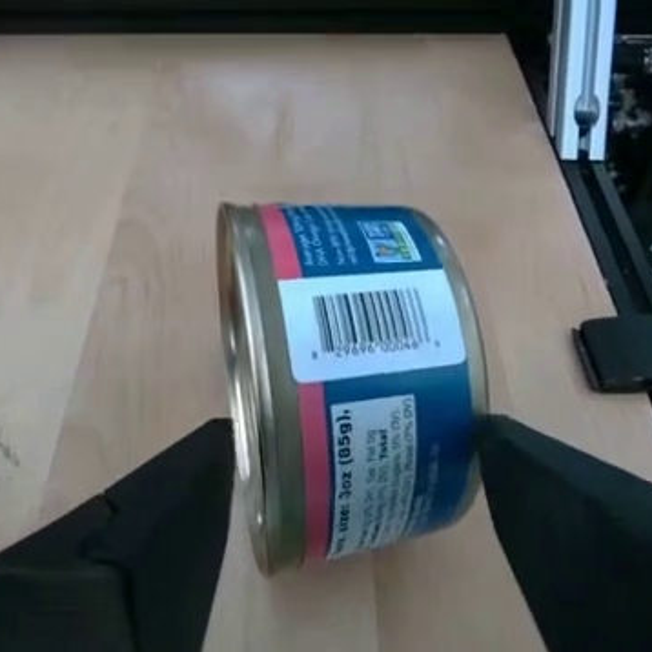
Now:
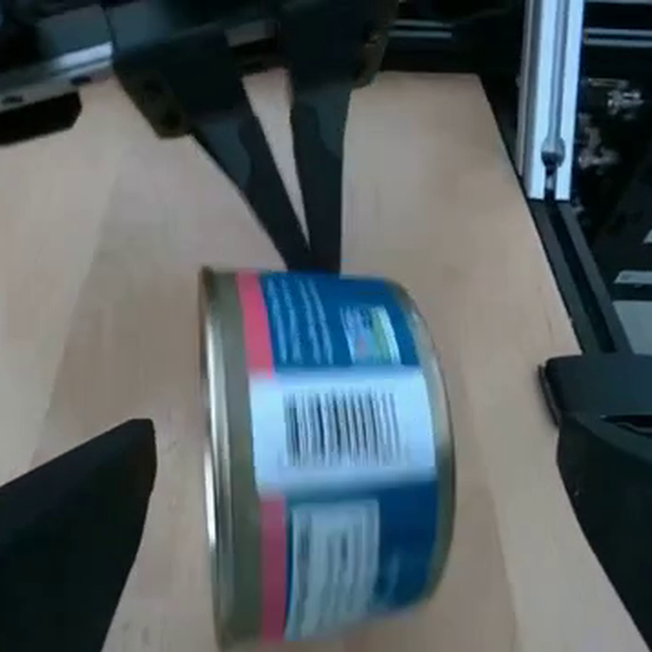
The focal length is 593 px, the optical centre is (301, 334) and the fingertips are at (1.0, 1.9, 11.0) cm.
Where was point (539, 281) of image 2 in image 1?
[573, 242]
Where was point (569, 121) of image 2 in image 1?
[603, 78]
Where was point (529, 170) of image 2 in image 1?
[561, 130]
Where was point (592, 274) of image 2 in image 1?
[628, 234]
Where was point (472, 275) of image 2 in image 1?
[504, 234]
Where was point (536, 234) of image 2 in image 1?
[569, 195]
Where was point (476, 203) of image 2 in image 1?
[506, 163]
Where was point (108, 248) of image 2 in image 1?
[132, 216]
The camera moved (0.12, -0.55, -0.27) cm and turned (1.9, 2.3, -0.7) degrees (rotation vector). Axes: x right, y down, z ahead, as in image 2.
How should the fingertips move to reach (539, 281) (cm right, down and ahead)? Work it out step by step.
Same point in image 1: (573, 242)
Lens distortion: small, but there's too little parallax to triangulate reliably
Depth by eye ≈ 23.5 cm
Right of the camera = (x − centre x) × depth ÷ focal length = (539 − 301) × 23.5 ÷ 593 = 9.4 cm
Down from the camera = (y − centre y) × depth ÷ focal length = (281 − 334) × 23.5 ÷ 593 = -2.1 cm
From the fingertips = (right, down, depth) − fingertips = (9.4, -2.1, 23.5) − (1.0, 1.9, 11.0) = (8.4, -4.0, 12.5) cm
If I closed now, would that point be between the fingertips? no
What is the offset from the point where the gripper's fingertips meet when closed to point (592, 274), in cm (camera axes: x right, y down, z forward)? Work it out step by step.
Same point in image 1: (628, 234)
Lens distortion: small, but there's too little parallax to triangulate reliably
Depth by eye ≈ 24.1 cm
Right of the camera = (x − centre x) × depth ÷ focal length = (592 − 301) × 24.1 ÷ 593 = 11.8 cm
Down from the camera = (y − centre y) × depth ÷ focal length = (274 − 334) × 24.1 ÷ 593 = -2.4 cm
From the fingertips = (right, down, depth) − fingertips = (11.8, -2.4, 24.1) − (1.0, 1.9, 11.0) = (10.8, -4.3, 13.1) cm
If I closed now, would that point be between the fingertips? no
